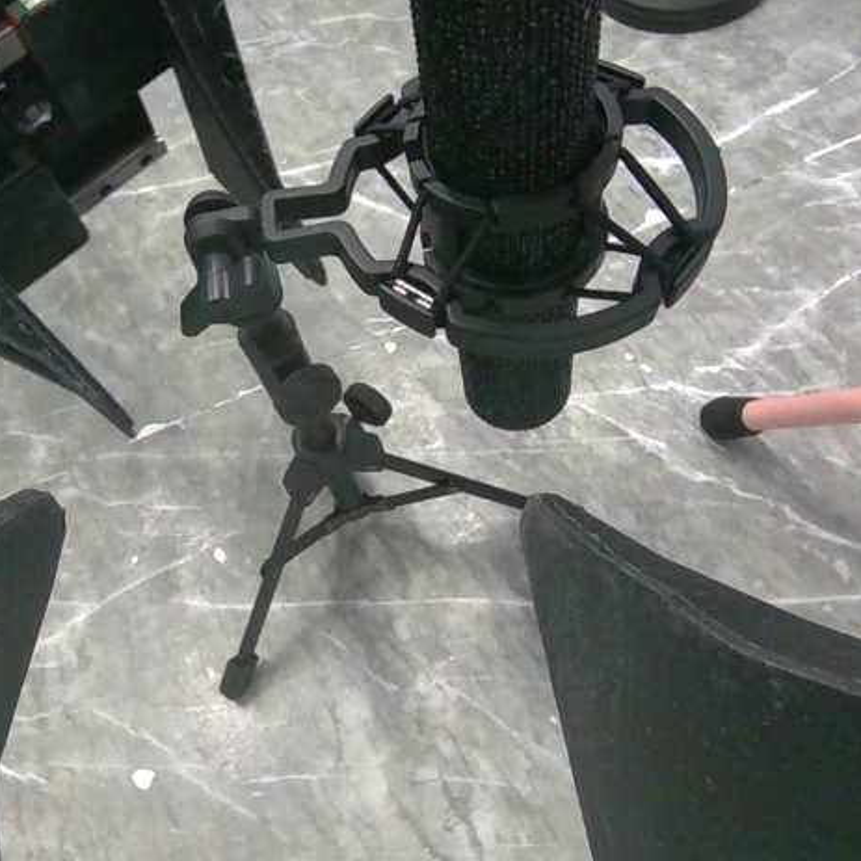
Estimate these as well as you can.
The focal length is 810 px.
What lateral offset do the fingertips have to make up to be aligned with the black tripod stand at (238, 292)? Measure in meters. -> Left: 0.014m
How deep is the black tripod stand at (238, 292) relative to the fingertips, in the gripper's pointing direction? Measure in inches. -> Approx. 3.0in
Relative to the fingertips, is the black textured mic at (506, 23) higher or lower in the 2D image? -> Higher
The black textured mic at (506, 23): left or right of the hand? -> Right
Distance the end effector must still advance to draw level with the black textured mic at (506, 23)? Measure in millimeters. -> Approx. 79mm
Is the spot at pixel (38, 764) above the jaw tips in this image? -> No
